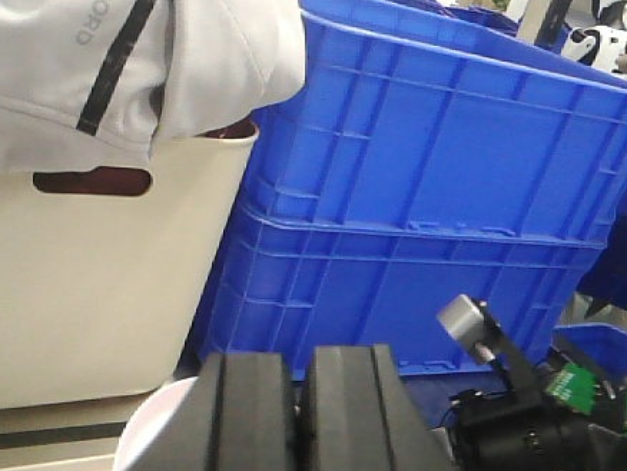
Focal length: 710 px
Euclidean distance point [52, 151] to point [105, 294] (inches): 6.5
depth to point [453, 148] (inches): 22.9
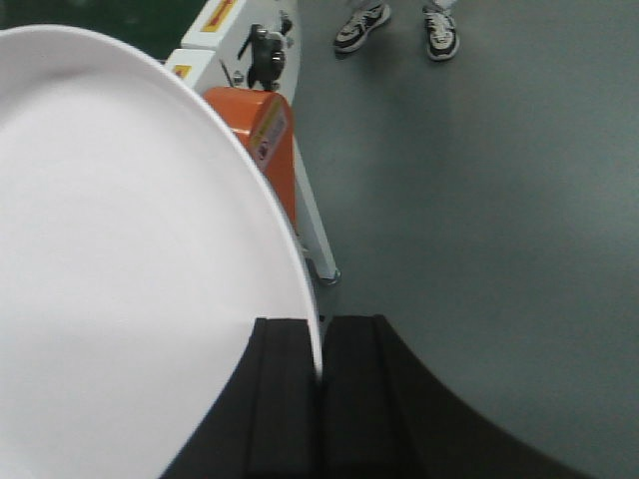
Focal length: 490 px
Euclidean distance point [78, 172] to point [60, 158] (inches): 0.3
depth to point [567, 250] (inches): 51.1
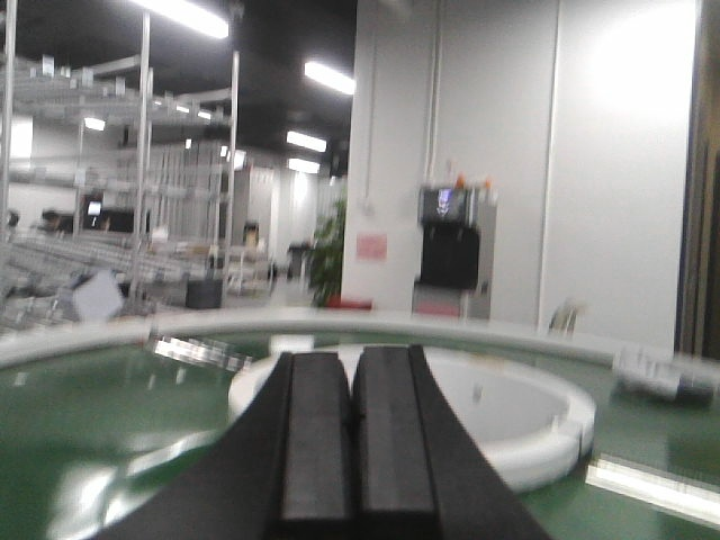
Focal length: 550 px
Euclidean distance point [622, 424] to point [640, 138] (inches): 103.1
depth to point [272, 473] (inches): 3.3
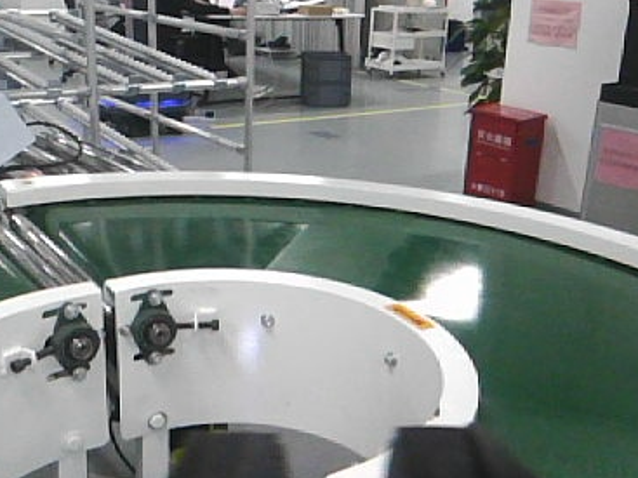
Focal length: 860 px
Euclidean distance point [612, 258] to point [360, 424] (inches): 21.7
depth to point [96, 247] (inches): 54.3
